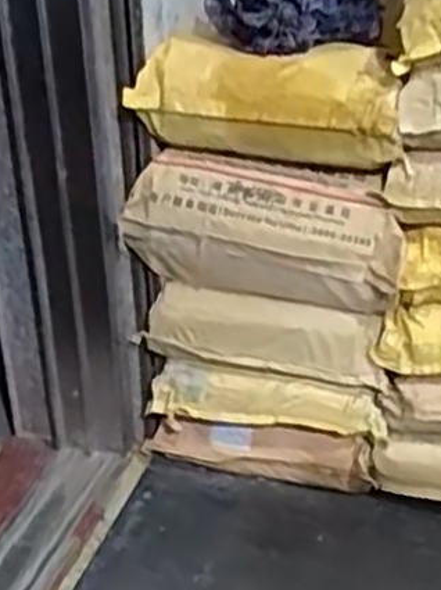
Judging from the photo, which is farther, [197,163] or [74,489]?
[74,489]

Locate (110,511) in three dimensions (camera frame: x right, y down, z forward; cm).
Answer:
(-20.4, 40.0, 166.0)

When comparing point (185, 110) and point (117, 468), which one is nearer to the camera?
point (185, 110)

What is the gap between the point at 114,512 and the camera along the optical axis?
1.649 metres

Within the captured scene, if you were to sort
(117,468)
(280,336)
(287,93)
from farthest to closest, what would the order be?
(117,468), (280,336), (287,93)

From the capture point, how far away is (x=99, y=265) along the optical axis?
1568 mm

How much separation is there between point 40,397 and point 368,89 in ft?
2.708

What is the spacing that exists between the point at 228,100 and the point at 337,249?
0.929ft

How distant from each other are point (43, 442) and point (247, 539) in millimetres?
470

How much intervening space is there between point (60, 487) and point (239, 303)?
541mm

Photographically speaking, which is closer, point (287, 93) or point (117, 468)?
point (287, 93)

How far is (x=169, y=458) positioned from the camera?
1.658m

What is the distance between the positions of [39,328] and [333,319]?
540 millimetres

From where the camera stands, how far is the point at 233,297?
1.516m

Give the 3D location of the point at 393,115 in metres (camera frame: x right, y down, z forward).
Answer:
(0.254, -0.261, 1.350)

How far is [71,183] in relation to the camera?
59.59 inches

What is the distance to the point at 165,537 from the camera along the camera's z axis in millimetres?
1550

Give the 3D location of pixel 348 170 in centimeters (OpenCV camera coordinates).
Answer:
(19.9, -19.2, 142.1)

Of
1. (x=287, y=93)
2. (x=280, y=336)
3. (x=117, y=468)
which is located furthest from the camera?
(x=117, y=468)

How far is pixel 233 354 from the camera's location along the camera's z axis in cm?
153.7

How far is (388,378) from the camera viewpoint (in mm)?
1507

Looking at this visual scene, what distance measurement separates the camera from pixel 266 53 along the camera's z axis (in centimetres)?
139.6

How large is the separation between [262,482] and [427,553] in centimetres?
33.6
